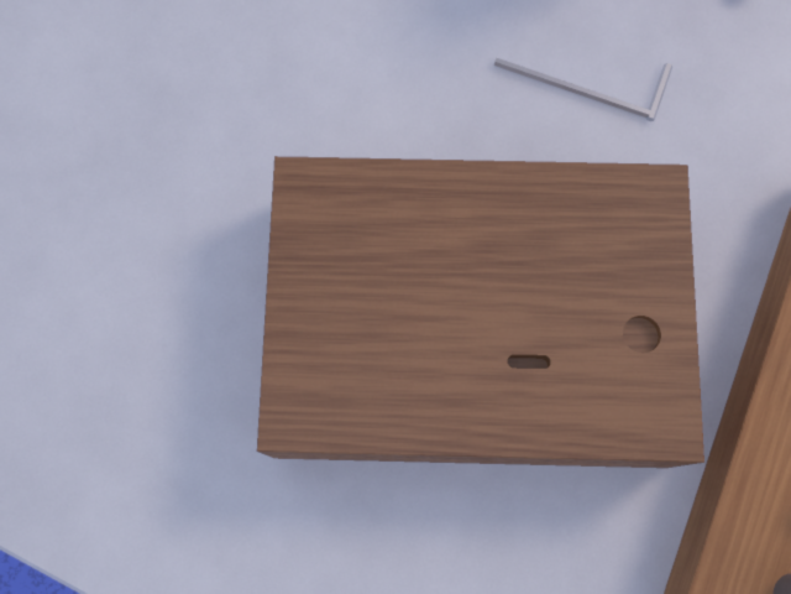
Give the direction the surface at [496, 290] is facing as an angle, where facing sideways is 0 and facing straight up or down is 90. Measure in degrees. 90
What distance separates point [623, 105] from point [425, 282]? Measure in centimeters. 15
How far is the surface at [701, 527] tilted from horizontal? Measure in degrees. 90
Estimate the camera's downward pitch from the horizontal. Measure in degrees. 77
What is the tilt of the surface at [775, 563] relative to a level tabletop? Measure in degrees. 0
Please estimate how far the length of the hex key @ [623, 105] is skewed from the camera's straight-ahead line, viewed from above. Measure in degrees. 67
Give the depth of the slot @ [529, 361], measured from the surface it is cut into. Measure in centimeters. 1
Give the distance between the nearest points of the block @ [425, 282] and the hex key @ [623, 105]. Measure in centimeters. 4
